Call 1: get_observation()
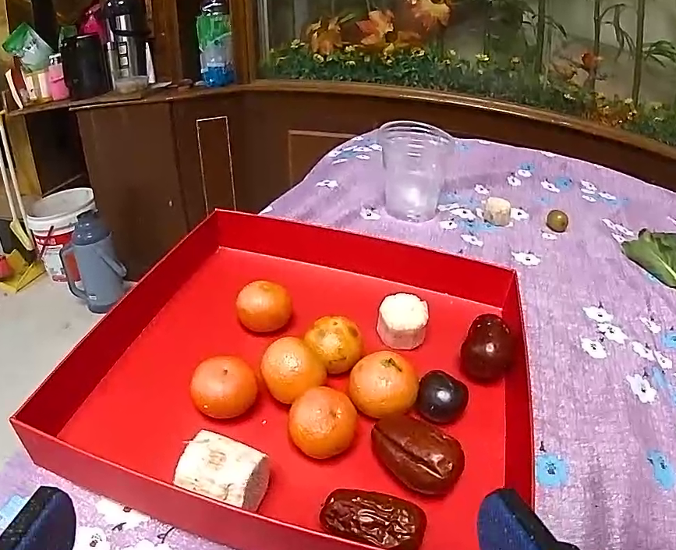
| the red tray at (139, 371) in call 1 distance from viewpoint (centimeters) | 25.6 |
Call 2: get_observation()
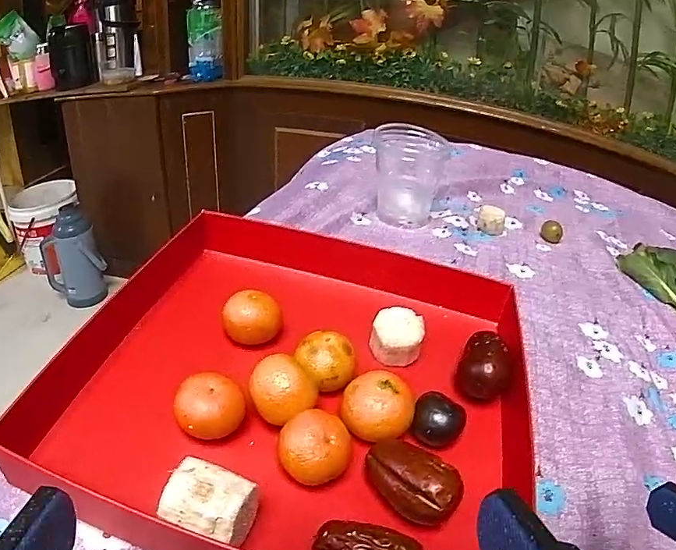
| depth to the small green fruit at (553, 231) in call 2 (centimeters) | 47.4 |
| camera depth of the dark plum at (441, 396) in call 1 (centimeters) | 23.9 |
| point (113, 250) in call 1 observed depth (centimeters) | 155.1 |
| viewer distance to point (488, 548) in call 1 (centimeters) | 9.6 |
